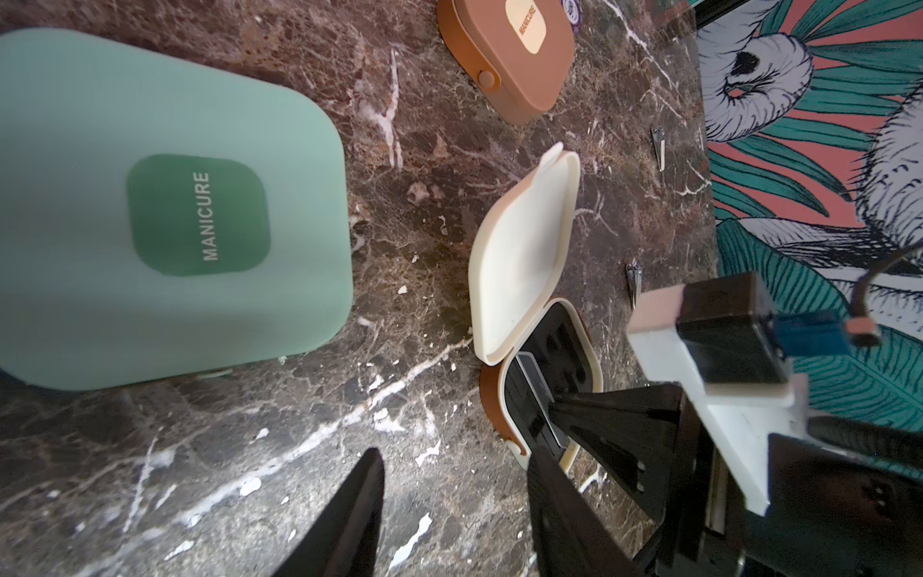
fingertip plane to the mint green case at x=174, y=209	5cm
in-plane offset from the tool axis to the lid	right: 4cm, up: 2cm
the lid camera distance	19cm
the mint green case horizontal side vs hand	left
